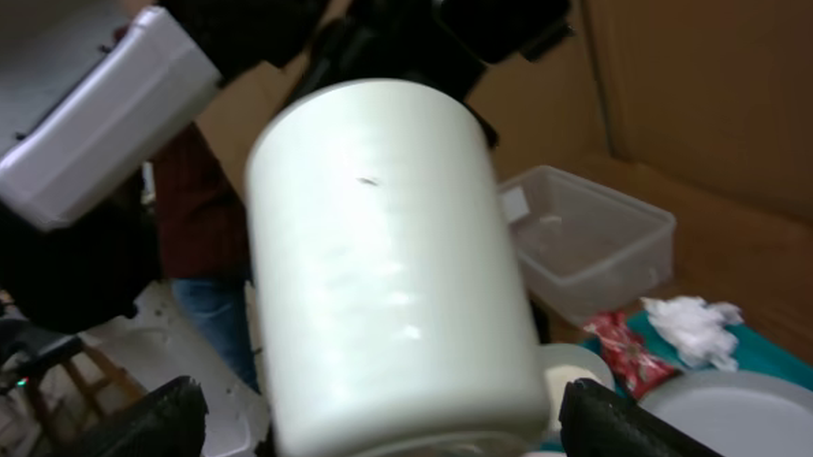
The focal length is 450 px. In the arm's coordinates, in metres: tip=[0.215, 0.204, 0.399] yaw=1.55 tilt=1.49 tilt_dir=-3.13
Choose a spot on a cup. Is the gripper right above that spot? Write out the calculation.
Cup: pixel (387, 268)
Going straight down, the gripper lands at: (382, 400)
Error right in the picture ≈ 0.012 m
Error up in the picture ≈ 0.004 m
Picture right, in the arm's axes = (cos(yaw), sin(yaw)) = (cos(1.55), sin(1.55)) = (0.021, 1.000)
Picture up, in the arm's axes = (-sin(yaw), cos(yaw)) = (-1.000, 0.021)
Move = error right · picture right + error up · picture up = 0.012 · (0.021, 1.000) + 0.004 · (-1.000, 0.021) = (-0.004, 0.012) m
Goal = tip + move = (0.215, 0.204) + (-0.004, 0.012) = (0.211, 0.216) m
Distance to move = √((-0.004)² + 0.012²) = 0.013 m
Lined up (within 0.02 m)? 0.013 < 0.02, so yes
